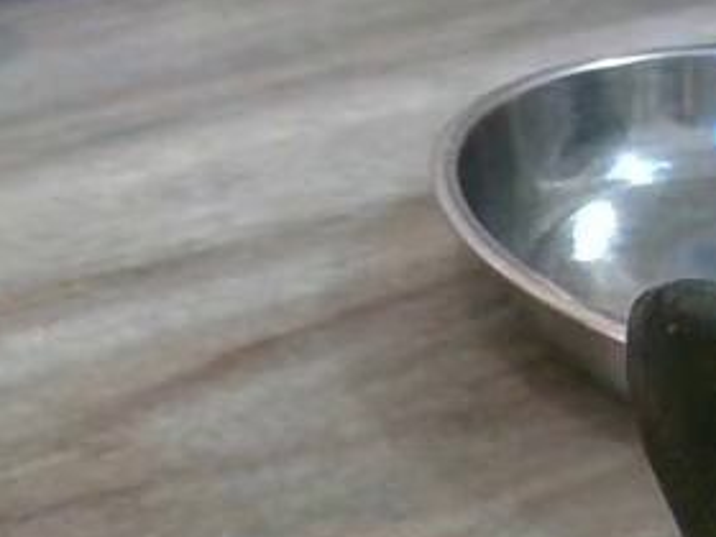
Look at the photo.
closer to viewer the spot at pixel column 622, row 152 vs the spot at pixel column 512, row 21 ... the spot at pixel column 622, row 152
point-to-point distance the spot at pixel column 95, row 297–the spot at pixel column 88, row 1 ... 278 millimetres
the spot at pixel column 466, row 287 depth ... 236 millimetres
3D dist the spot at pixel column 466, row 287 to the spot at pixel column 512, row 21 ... 206 millimetres
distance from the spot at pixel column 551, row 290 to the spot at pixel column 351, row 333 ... 54 millimetres
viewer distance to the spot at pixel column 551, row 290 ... 181 millimetres
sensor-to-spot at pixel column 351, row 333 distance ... 222 millimetres
